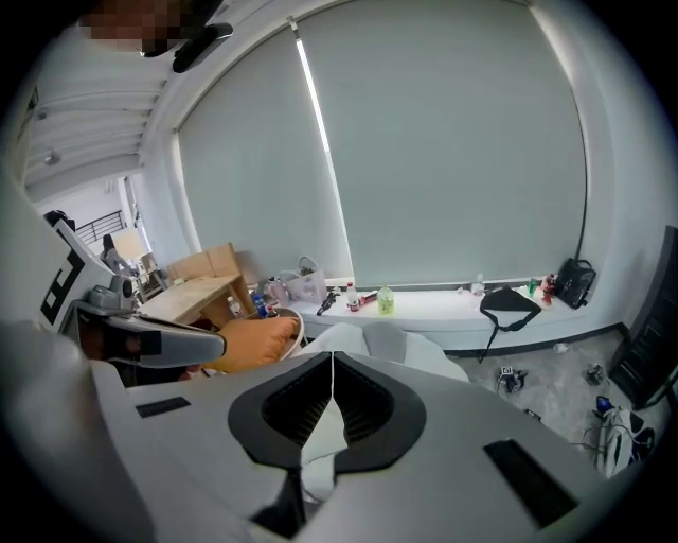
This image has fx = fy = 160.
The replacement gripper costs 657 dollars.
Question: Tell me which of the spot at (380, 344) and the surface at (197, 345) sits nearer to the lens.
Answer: The surface at (197, 345)

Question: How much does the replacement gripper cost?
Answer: 657 dollars

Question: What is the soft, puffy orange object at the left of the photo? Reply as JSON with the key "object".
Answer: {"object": "cushion"}

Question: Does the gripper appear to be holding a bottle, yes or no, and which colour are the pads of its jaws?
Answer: No, the pads are black

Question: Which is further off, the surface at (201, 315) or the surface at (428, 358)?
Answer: The surface at (201, 315)

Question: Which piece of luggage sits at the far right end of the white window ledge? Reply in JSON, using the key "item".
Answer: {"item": "black bag"}

